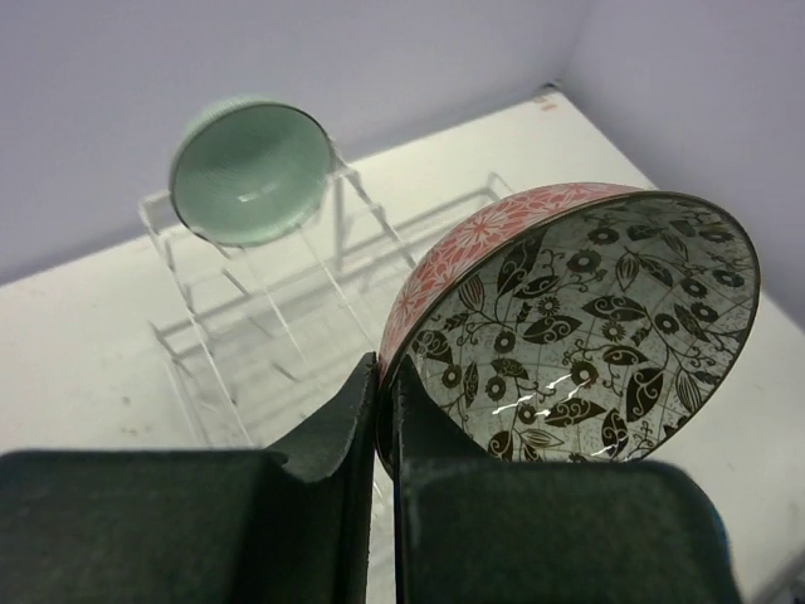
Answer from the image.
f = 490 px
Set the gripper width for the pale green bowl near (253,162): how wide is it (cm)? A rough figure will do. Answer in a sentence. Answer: Side to side, the width of the pale green bowl near (253,162) is about 10 cm.
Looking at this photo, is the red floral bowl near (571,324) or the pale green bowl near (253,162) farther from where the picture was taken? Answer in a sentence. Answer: Measured from the camera, the farther of the red floral bowl near (571,324) and the pale green bowl near (253,162) is the pale green bowl.
